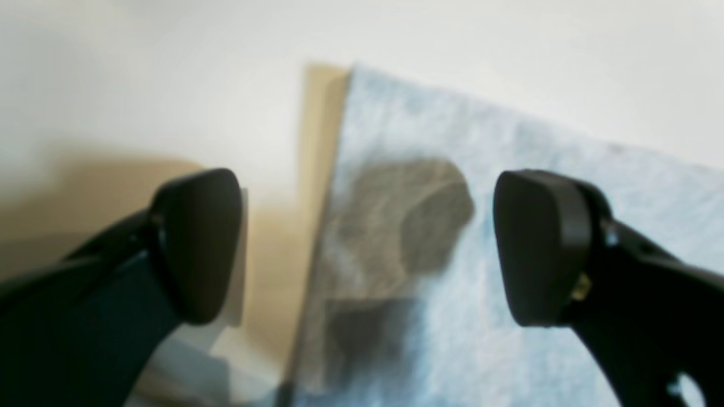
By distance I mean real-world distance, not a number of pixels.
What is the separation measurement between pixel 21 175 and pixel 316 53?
108 mm

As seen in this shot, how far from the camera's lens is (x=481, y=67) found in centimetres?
13.9

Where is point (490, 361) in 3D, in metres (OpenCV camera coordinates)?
(0.046, 0.056, 0.128)

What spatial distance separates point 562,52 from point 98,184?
175 millimetres

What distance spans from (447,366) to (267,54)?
0.128 m

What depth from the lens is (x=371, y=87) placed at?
0.137 m

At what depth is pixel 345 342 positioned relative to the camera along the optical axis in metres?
0.127

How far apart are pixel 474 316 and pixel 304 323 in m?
0.060

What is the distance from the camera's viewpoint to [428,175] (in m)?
0.133

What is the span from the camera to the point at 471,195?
0.436ft

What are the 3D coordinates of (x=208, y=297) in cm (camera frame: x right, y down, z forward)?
(-3.5, 2.1, 8.5)

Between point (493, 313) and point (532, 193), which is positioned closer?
point (532, 193)

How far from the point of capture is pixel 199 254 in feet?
0.267

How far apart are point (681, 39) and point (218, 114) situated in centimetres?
17.9

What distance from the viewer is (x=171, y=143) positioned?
0.428 ft

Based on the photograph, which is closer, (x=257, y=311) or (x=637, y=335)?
(x=637, y=335)

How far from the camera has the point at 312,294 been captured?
0.128 m

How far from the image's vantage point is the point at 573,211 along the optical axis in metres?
0.068

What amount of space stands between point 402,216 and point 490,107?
2.09 inches

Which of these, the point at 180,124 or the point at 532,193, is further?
the point at 180,124

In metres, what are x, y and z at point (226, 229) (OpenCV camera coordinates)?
(-0.034, 0.007, 0.095)
